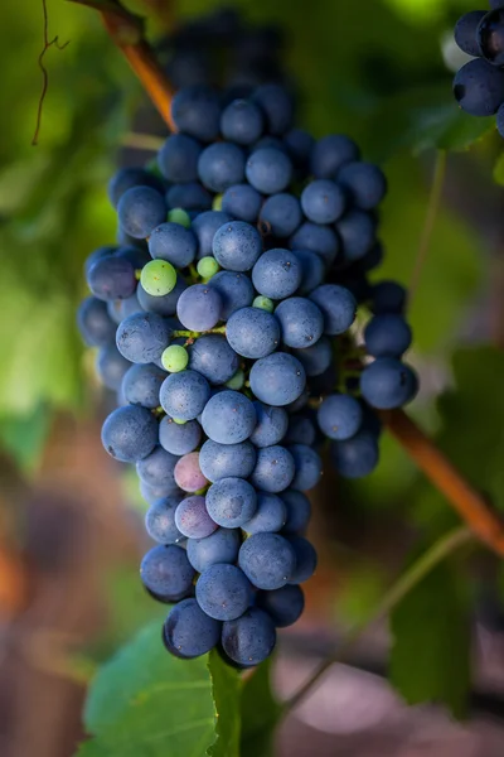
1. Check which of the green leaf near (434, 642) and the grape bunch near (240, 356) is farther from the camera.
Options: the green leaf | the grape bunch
the green leaf
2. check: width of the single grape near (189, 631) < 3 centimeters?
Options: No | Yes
Yes
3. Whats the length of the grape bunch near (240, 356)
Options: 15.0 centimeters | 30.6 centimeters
15.0 centimeters
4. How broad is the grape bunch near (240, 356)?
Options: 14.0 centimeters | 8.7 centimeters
8.7 centimeters
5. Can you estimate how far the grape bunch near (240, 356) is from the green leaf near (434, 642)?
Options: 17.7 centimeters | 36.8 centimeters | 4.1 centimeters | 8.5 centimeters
17.7 centimeters
